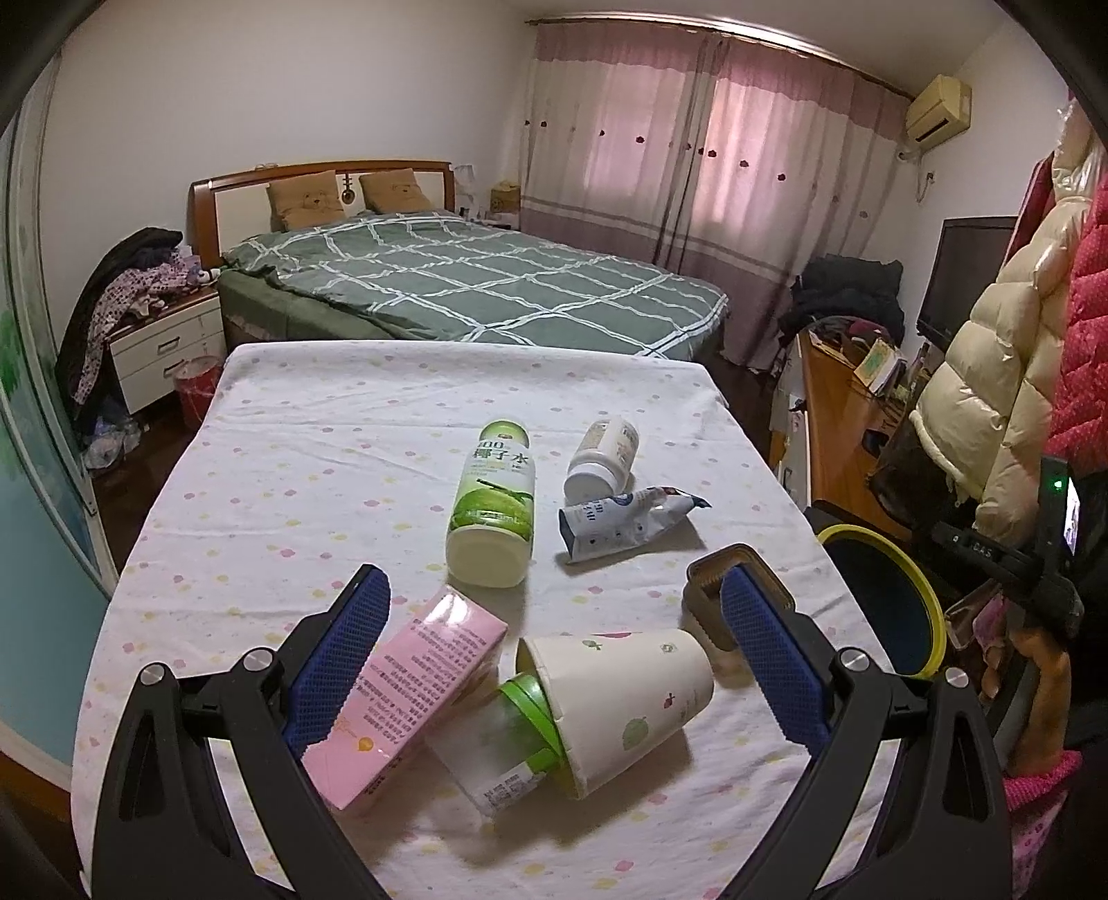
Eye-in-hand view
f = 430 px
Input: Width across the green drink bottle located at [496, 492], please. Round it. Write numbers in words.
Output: Five centimetres.
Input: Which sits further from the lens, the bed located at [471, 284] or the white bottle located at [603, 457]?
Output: The bed.
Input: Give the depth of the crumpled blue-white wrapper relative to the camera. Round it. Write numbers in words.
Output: Thirty centimetres.
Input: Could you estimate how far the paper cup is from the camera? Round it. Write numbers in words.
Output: Seventeen centimetres.
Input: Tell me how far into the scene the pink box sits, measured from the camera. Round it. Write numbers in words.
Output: Fifteen centimetres.
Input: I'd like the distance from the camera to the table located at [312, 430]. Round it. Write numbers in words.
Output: Thirty-six centimetres.
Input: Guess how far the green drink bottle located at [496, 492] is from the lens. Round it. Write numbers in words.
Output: Twenty-six centimetres.
